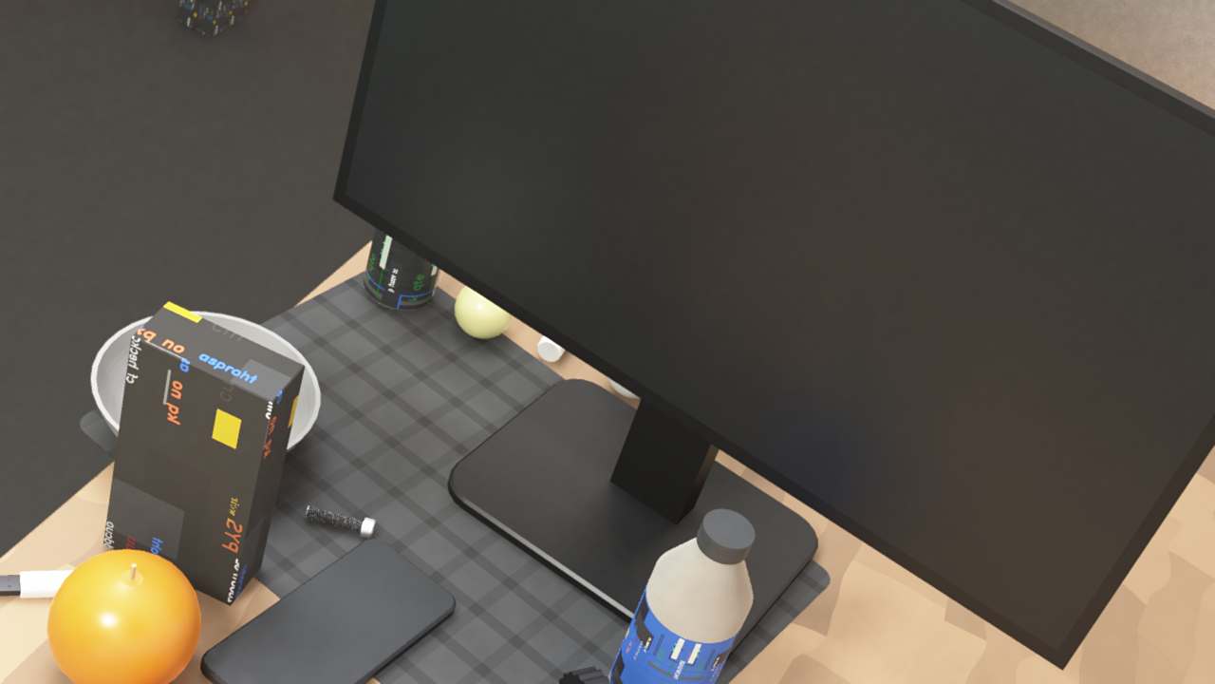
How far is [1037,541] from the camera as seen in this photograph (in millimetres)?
1013

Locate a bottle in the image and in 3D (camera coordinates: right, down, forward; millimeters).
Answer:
(690,608), at (46, 148, 975)

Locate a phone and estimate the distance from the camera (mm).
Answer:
(335, 624), 1033 mm

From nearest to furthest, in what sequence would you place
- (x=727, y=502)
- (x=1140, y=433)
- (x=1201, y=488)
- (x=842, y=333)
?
(x=1140, y=433) → (x=842, y=333) → (x=727, y=502) → (x=1201, y=488)

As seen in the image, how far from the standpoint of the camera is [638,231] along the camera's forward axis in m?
1.07

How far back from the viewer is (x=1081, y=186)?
2.969 feet

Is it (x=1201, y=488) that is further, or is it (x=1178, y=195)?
(x=1201, y=488)

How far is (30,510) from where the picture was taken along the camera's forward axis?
7.447 ft

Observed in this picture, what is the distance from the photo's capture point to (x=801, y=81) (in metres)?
0.97

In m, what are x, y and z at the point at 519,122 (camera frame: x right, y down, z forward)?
(-0.054, -0.135, 1.083)

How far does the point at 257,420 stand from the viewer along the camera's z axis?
94.1 cm

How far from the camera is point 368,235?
2.90 meters

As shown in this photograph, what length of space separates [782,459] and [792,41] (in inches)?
10.60

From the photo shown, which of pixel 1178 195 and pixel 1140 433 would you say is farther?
pixel 1140 433

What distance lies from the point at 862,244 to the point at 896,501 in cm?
16.6

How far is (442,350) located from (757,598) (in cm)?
29.4

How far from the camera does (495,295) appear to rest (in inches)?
45.57

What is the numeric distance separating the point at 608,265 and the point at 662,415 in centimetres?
11.0

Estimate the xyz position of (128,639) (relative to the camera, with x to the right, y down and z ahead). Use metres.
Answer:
(-0.250, 0.156, 0.919)
